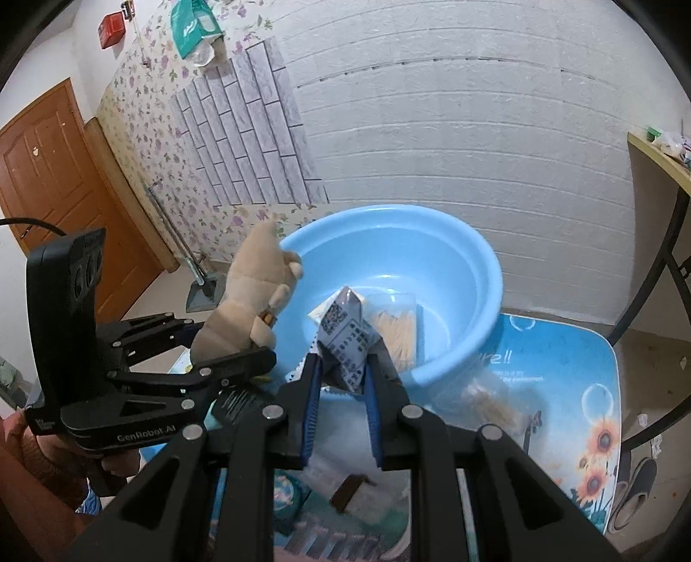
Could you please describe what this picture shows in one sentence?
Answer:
A black gripper holds a crinkled, patterned packet in front of a basin on a cluttered table, while another black gripper on the left holds a plush toy.
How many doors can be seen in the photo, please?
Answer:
One door
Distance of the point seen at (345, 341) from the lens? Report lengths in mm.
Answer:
It's 113 mm away.
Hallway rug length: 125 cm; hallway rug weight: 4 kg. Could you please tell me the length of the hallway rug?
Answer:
125 cm
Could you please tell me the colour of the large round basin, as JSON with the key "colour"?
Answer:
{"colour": "light blue"}
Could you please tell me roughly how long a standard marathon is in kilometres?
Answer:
About 42.2 kilometres
